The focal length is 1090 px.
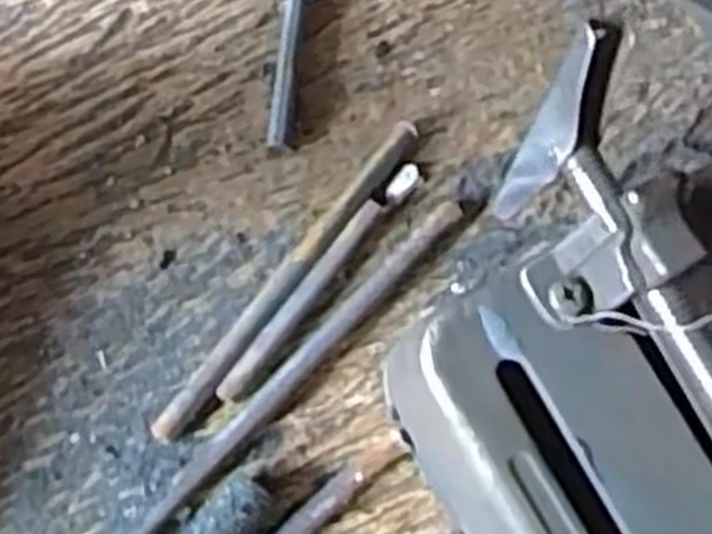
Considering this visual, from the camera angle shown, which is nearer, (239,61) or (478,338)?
(478,338)

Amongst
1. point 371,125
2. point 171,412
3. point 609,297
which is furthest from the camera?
point 371,125

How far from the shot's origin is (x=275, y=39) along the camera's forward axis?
55.3 centimetres

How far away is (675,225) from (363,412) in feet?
0.561

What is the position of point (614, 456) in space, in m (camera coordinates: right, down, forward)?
(0.106, 0.078, 0.454)

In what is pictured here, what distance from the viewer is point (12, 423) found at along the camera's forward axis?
487mm

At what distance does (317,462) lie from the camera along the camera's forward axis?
0.504 metres

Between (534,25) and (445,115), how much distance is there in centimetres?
6.9

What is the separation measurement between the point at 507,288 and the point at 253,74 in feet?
0.580

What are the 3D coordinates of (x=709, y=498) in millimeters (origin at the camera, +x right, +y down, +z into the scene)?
(145, 96, 456)

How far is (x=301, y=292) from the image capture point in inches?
20.31

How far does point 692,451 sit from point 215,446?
205 millimetres

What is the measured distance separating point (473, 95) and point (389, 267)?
0.101 metres

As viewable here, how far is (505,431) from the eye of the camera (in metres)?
0.451

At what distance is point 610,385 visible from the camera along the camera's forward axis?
0.462 m

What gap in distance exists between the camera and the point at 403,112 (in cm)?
55.3

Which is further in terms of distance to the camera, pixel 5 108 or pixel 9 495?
pixel 5 108

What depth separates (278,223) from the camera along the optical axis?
0.528 metres

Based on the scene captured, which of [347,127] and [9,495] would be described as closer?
[9,495]

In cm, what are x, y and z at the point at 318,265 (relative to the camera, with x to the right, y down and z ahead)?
(-1.8, -0.1, 51.9)

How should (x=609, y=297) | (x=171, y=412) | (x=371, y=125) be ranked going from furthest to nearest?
1. (x=371, y=125)
2. (x=171, y=412)
3. (x=609, y=297)

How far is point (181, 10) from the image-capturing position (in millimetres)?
554

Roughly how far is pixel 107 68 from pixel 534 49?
0.711ft
